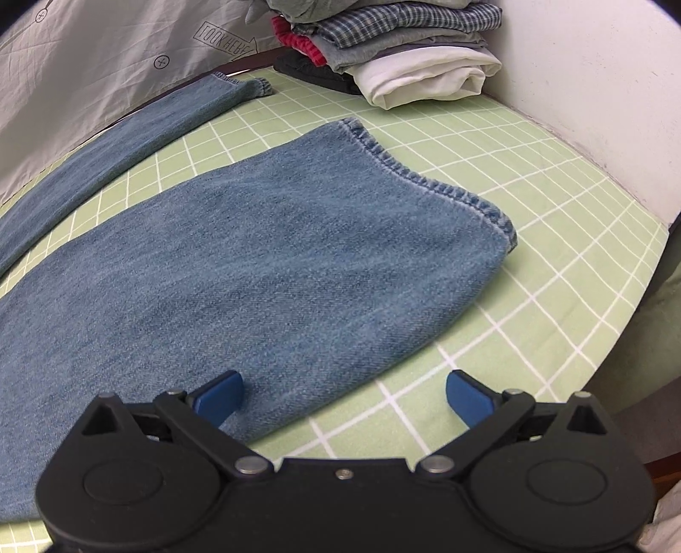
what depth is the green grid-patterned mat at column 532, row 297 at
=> about 0.178m
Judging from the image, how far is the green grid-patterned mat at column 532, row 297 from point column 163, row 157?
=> about 0.378m
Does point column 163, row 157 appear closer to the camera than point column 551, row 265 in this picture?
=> no
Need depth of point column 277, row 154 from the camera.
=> about 0.256m
